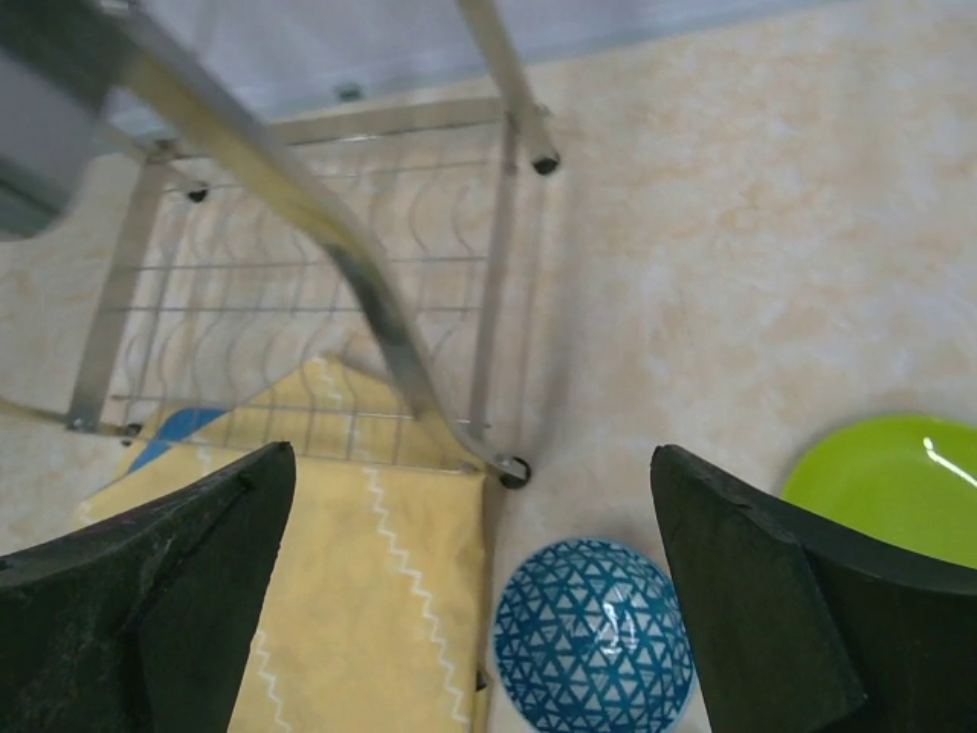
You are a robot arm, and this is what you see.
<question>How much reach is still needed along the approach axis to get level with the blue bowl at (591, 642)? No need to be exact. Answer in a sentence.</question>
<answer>The remaining forward travel before the fingers are even with the blue bowl is 23 mm.</answer>
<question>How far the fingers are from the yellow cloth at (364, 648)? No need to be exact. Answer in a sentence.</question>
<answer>The gap from the gripper tips to the yellow cloth is around 341 mm.</answer>
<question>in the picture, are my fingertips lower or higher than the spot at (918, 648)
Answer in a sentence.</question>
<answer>In the picture, the fingertips appear higher than the spot at (918, 648).</answer>
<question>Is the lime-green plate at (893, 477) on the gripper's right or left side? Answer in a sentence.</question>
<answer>To grasp the lime-green plate, the jaws have to slide right.</answer>
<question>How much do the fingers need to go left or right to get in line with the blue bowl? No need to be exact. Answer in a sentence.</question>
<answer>The left/right displacement of the blue bowl relative to the tool tip is 65 mm to the right.</answer>
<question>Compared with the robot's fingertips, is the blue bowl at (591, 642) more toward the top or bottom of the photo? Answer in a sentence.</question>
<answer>The blue bowl at (591, 642) is closer to the bottom edge than the robot's fingertips.</answer>
